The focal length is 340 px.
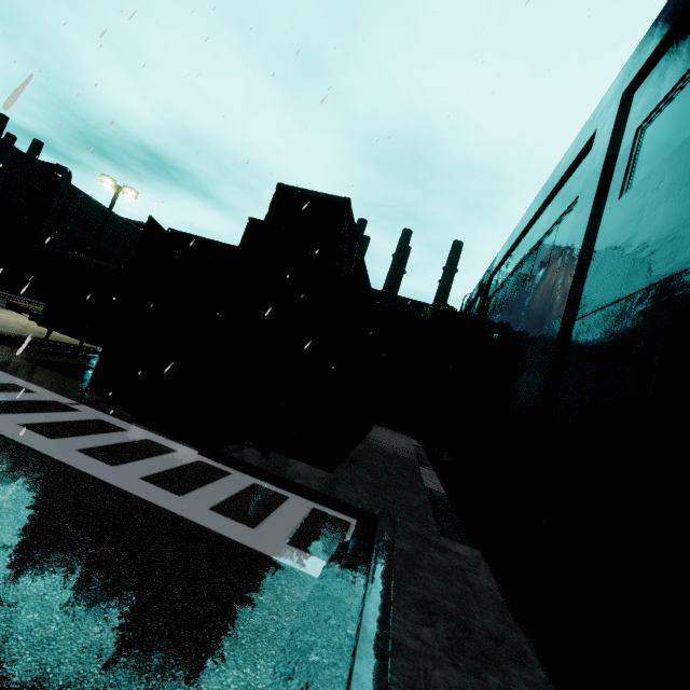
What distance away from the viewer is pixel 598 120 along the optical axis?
321 inches

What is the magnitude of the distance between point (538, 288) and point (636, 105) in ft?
13.8

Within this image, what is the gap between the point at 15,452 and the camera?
5.50 m

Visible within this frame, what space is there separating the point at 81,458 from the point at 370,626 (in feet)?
18.0

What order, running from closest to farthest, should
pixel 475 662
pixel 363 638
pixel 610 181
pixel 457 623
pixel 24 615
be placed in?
1. pixel 24 615
2. pixel 363 638
3. pixel 475 662
4. pixel 457 623
5. pixel 610 181

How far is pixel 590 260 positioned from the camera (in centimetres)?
674

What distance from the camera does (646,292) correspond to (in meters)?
4.68

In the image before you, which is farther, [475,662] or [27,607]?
[475,662]

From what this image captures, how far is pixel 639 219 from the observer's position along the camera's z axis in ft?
17.8

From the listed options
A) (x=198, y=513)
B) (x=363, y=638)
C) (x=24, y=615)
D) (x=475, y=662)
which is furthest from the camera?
(x=198, y=513)

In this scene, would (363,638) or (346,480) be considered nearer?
(363,638)

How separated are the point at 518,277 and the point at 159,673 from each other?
45.7ft

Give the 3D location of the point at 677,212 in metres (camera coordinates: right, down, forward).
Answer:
(4.37, -1.74, 4.54)

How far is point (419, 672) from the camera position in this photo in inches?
132

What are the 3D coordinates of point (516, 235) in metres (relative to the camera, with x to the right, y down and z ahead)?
(6.88, -4.38, 13.80)

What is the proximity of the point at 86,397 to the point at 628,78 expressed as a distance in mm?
15202

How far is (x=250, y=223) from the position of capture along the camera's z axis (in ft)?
49.2

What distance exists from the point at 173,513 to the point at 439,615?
4.00 metres

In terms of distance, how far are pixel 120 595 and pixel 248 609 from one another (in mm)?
1298

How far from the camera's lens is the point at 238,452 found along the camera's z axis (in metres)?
8.48

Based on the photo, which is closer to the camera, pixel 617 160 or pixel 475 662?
pixel 475 662

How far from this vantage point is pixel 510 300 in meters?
12.4

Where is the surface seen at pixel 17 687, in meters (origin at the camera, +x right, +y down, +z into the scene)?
(-2.26, 2.36, 2.38)
